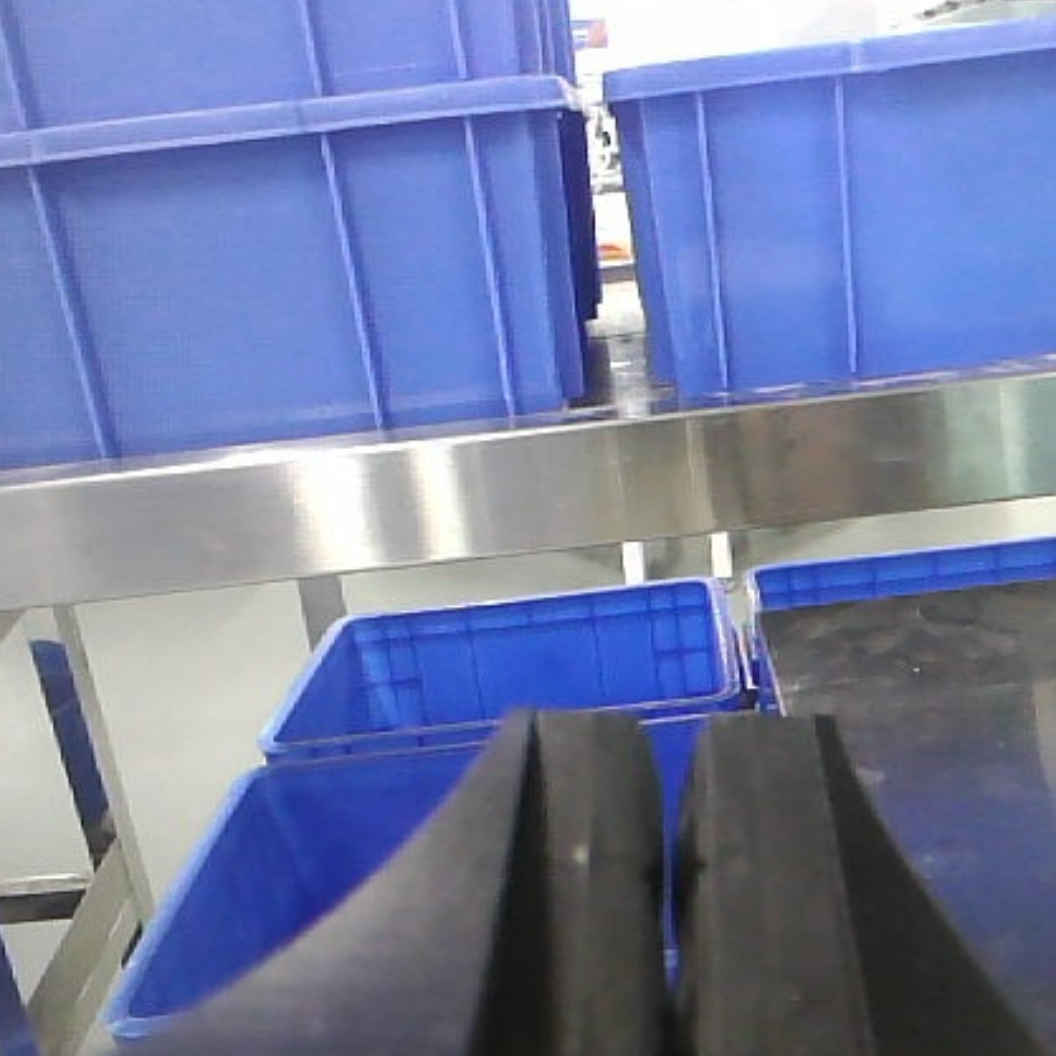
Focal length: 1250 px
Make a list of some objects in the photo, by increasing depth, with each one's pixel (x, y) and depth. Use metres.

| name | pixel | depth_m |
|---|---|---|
| blue plastic bin | [292, 842] | 1.041 |
| blue plastic bin | [403, 682] | 1.357 |

